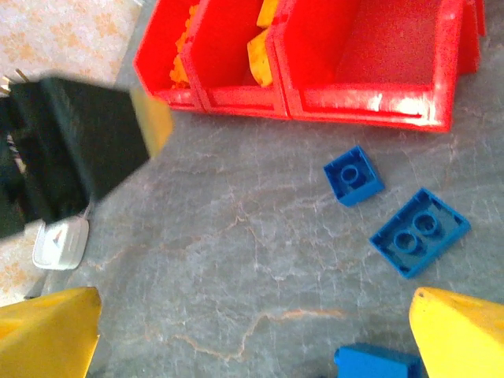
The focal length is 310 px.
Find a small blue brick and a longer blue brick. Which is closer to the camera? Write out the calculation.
Small blue brick: at (353, 176), depth ≈ 23.2 cm
Longer blue brick: at (420, 231), depth ≈ 18.5 cm
Compare the depths: 18.5 < 23.2
Closer: longer blue brick
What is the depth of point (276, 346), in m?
0.25
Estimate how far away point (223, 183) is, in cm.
33.9
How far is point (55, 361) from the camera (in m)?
0.07
